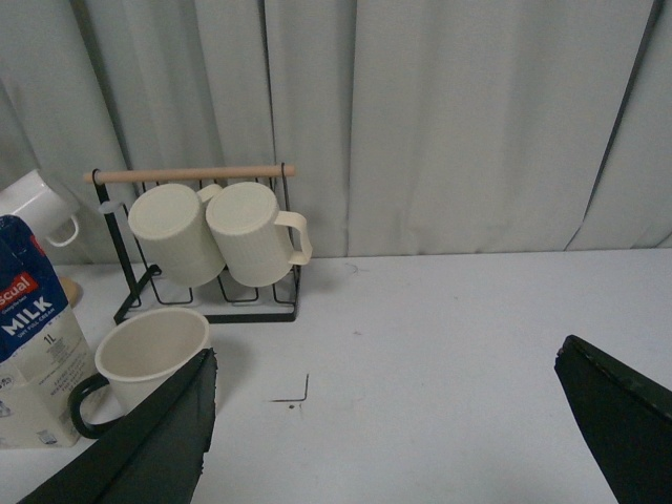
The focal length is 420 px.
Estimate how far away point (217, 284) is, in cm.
57.6
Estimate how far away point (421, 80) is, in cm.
48.9
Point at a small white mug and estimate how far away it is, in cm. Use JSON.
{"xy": [166, 219], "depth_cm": 42.8}
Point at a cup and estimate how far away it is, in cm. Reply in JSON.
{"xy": [248, 223], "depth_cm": 42.5}
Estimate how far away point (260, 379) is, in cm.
44.4
